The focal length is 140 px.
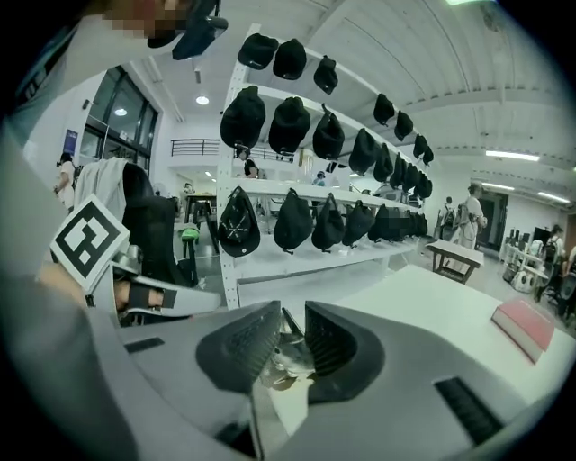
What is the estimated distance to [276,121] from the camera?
1.342 feet

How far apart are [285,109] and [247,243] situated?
53.3cm

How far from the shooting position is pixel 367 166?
62.7 cm

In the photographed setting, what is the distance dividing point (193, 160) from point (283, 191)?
639.3 centimetres

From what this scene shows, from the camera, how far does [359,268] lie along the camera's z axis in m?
1.730

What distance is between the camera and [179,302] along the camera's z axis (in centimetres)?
10.4

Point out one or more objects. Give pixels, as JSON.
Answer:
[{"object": "clip", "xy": [289, 354]}, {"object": "table", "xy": [423, 306]}]

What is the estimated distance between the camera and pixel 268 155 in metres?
5.611

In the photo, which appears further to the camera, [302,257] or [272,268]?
[302,257]

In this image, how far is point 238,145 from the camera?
16.19 inches

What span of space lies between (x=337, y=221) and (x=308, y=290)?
888 millimetres

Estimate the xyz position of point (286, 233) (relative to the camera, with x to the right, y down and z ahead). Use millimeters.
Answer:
(-18, -4, 507)

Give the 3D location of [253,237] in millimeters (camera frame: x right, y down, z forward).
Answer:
(-149, 10, 517)

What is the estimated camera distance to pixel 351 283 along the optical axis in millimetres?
1416

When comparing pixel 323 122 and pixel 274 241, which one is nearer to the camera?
pixel 323 122

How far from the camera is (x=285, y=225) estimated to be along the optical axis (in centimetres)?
50.3

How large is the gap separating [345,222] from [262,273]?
1.646 ft
